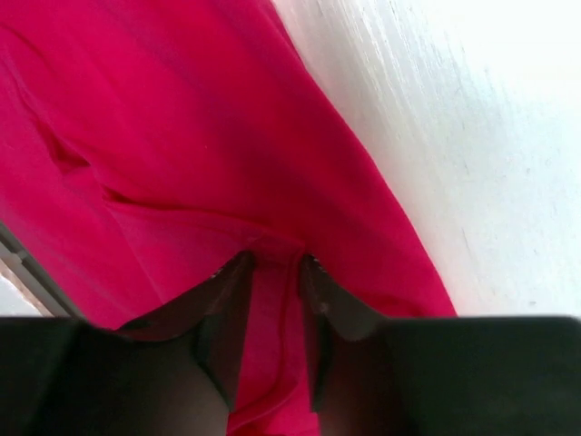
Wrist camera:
Between pixel <313, 298> and pixel <70, 150>, the one lying at greater depth is pixel <70, 150>.
Seen from the camera, pixel <198, 55> lies at a depth of 12.7 cm.
The picture puts pixel <145, 117> at a depth of 14.4 cm.
